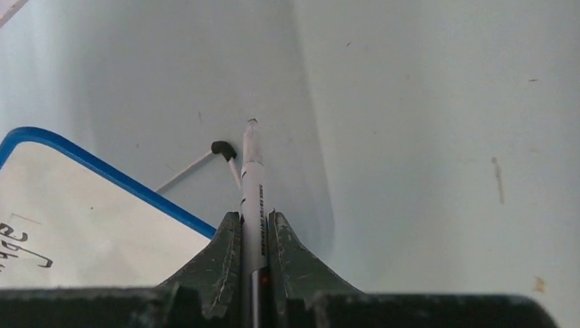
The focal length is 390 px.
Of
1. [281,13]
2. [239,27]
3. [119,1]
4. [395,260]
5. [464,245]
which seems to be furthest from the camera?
[119,1]

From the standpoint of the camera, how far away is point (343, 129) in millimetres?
269

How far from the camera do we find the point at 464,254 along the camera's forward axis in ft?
0.757

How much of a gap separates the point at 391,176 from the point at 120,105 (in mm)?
316

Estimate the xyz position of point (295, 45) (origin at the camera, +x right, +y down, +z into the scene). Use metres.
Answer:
(0.003, -0.087, 0.286)

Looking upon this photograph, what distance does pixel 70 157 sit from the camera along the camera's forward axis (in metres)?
0.183

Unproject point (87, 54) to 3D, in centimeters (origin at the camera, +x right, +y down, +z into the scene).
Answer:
(-25.0, -13.4, 45.4)

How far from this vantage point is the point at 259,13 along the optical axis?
11.92 inches

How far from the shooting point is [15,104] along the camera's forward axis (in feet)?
1.948

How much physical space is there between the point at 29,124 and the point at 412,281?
59.9cm

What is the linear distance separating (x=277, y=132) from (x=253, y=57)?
64 millimetres

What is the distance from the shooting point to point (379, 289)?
261 mm

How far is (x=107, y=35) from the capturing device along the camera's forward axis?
16.78 inches

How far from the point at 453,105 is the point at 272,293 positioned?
0.627 feet

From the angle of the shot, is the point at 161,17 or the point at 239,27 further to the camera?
the point at 161,17

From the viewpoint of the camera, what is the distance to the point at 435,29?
0.232 m

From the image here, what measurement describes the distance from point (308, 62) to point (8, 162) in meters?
0.198

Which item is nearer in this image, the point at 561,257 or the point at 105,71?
the point at 561,257

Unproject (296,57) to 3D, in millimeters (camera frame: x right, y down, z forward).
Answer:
(4, -78, 286)

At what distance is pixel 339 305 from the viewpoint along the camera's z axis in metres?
0.034

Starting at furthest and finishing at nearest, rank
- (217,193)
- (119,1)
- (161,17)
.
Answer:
(119,1), (161,17), (217,193)

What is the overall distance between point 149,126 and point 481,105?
1.003 feet
